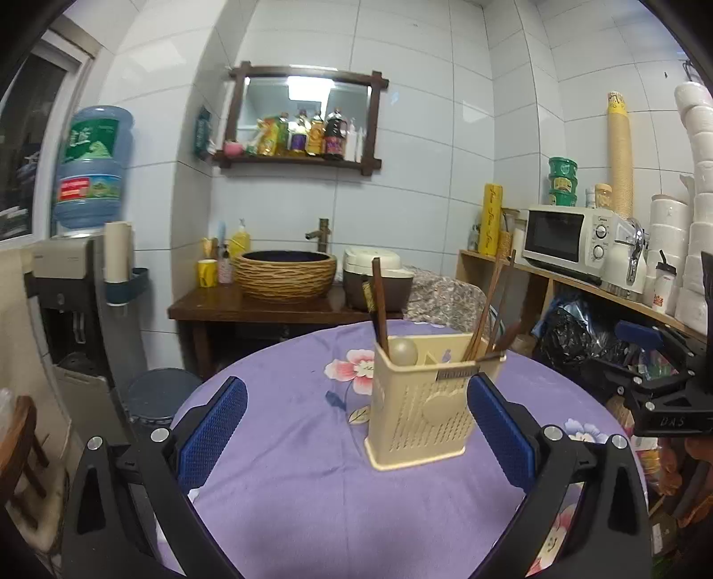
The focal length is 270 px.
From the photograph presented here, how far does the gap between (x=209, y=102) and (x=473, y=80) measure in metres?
1.429

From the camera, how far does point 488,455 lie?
30.1cm

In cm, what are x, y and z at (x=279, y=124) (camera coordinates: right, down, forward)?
(-33.9, -75.5, 97.3)

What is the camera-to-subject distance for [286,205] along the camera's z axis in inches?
45.76

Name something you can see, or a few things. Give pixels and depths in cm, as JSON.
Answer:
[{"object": "worktop", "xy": [285, 490], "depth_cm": 23.9}, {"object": "cream utensil holder", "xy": [423, 401], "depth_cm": 25.7}]

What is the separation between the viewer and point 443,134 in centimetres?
120.7

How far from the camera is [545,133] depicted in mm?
934

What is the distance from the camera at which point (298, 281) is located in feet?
2.769

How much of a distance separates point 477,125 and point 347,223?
96.9 cm

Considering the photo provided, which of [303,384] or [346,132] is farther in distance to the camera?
[346,132]

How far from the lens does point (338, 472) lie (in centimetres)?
27.5

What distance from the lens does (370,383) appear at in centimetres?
47.3

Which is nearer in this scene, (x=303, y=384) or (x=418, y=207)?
(x=303, y=384)

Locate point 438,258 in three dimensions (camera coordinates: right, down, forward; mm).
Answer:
(429, -213, 1397)

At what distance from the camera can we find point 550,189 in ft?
3.085

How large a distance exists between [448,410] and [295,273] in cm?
66.1

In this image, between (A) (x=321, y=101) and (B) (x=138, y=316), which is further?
(A) (x=321, y=101)

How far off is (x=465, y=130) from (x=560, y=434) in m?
1.610
